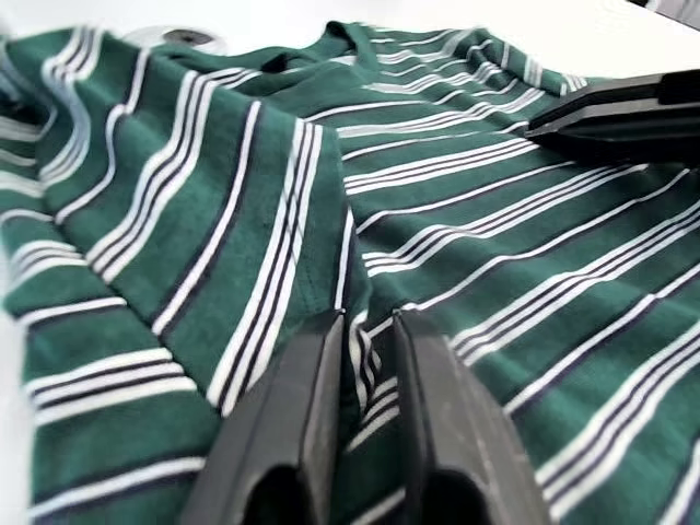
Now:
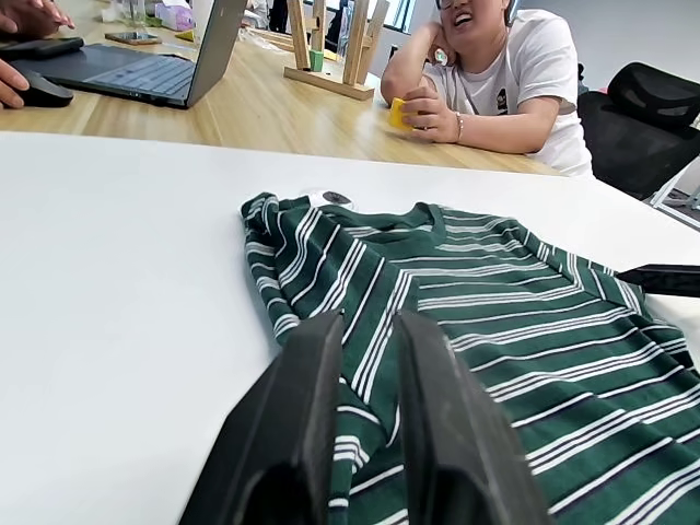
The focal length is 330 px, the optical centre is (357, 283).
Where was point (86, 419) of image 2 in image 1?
out of view
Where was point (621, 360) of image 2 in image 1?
[677, 223]
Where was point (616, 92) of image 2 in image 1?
out of view
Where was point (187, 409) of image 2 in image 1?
out of view
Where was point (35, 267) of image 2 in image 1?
out of view
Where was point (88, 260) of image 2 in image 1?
out of view
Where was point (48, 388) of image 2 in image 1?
out of view
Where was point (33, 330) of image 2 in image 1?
out of view
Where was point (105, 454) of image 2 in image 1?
out of view
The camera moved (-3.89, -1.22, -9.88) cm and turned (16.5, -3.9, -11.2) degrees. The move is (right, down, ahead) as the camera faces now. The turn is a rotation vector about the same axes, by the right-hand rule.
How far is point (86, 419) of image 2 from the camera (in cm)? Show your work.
In image 1: out of view, so can't triangulate
Estimated depth ≈ 13.1 cm
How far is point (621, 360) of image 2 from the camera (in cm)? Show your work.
In image 1: (677, 223)
Lens distortion: small
Without the rotation = (677, 223) rotated by (-16.5, 3.9, 11.2) degrees = (726, 389)
Shift in x = 726 − 621 = 105 px
Pixels from centre = 726 − 357 = 369 px
Depth = (focal length × move right − pixels from centre × move ahead) ÷ shift = (330 × (-3.89) − 369 × (-9.88)) ÷ 105 = (-1283.7 − (-3645.72)) ÷ 105 = 2362.02 ÷ 105 = 22.5 cm
